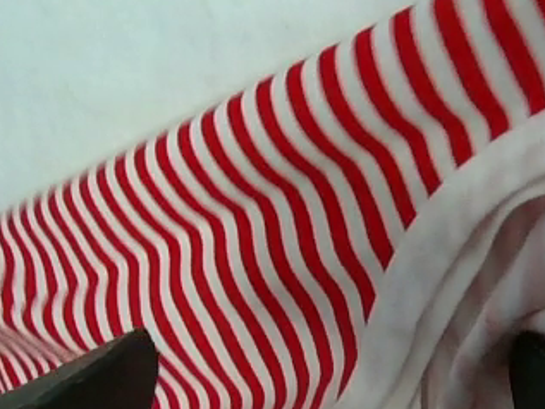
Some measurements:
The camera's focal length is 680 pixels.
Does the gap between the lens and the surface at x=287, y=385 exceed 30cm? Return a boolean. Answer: false
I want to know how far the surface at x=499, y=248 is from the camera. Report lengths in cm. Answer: 13.1cm
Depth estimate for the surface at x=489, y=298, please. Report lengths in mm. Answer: 133mm
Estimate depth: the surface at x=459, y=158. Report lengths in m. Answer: 0.134m
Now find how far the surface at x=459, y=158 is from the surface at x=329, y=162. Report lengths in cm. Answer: 3.1cm
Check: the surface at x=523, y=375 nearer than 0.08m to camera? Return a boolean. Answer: false
